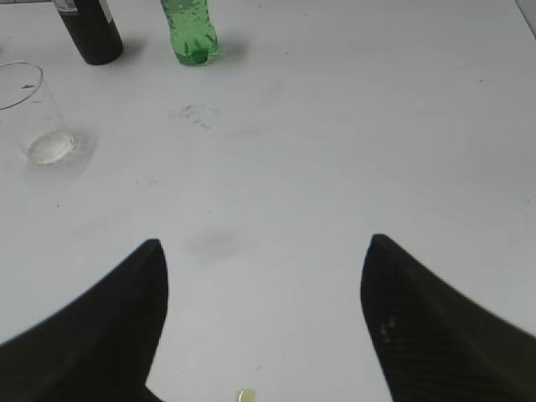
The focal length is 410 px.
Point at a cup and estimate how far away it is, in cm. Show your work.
Location: (34, 129)
Opposite edges: (39, 66), (39, 164)
Apparent size = 164 − 66 = 98 px
Physical size ≈ 10.4 cm
Depth = focal length × physical size ÷ apparent size = 410 × 10.4 ÷ 98 = 43.5 cm
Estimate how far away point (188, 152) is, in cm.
45.3
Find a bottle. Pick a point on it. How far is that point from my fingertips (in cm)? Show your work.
Where the fingertips would meet: pixel (265, 271), depth ≈ 12.1 cm
Bottle: pixel (88, 20), depth ≈ 51.9 cm
Forward = object depth − fingertip depth = 51.9 − 12.1 = 39.8 cm
Right of the fingertips ≈ -22.6 cm
Down from the fingertips ≈ -23.2 cm
Straight-line distance = √(forward² + right² + down²) = √(39.8² + (-22.6)² + (-23.2)²) = 51.3 cm
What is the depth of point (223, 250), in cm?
37.4
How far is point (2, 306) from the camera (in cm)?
35.8
